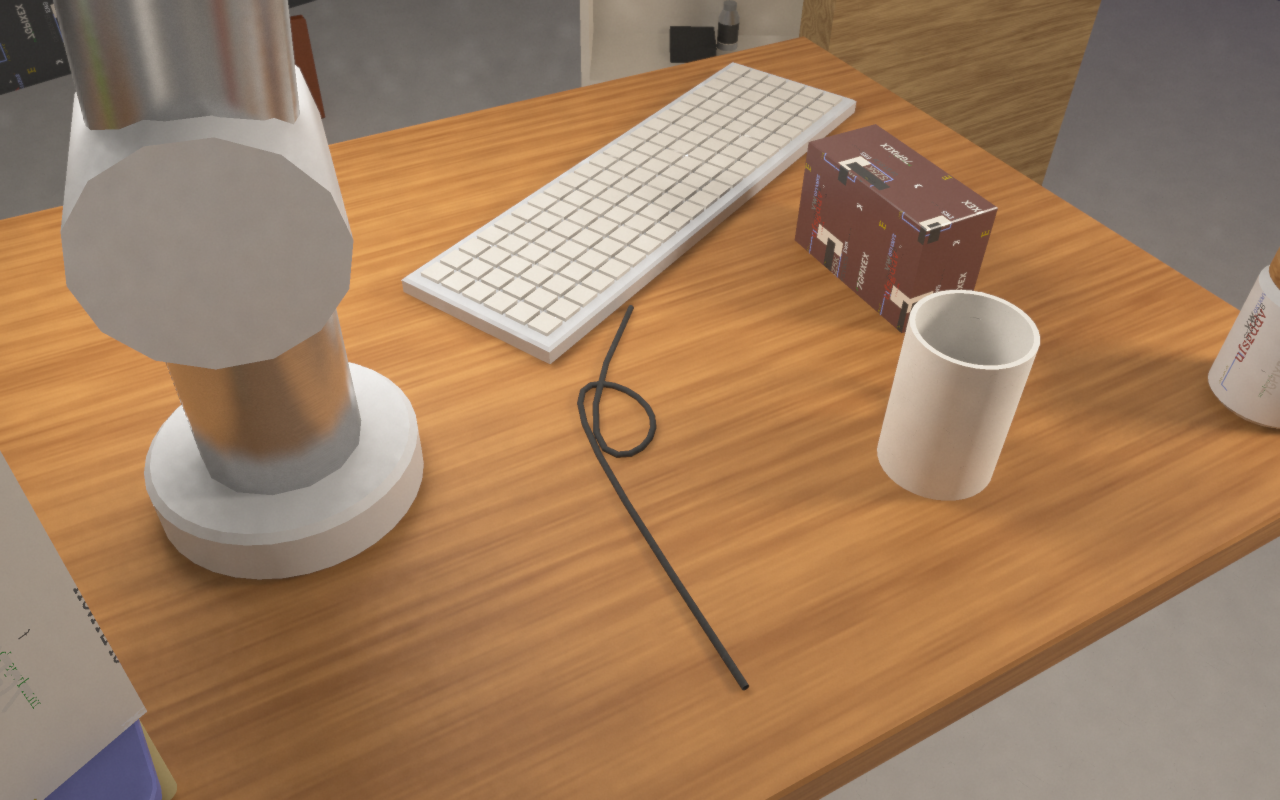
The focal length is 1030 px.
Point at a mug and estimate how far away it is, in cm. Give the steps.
Pixel: (953, 397)
Edges: (919, 495), (986, 294)
Span in pixels = √((986 - 919)² + (495 - 294)²) = 212 px
Real span ≈ 11.7 cm
Distance from the camera = focal length · real span / span in pixels = 1030 · 11.7 / 212 = 56.8 cm
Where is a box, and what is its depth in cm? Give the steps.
Pixel: (890, 221)
Edges: (845, 283), (929, 161)
Span in pixels = √((929 - 845)² + (283 - 161)²) = 148 px
Real span ≈ 9.8 cm
Distance from the camera = focal length · real span / span in pixels = 1030 · 9.8 / 148 = 68.2 cm
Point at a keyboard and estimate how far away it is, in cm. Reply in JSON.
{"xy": [626, 211], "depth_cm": 77.0}
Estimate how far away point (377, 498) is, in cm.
53.5
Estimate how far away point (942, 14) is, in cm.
189.4
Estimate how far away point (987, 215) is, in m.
0.661
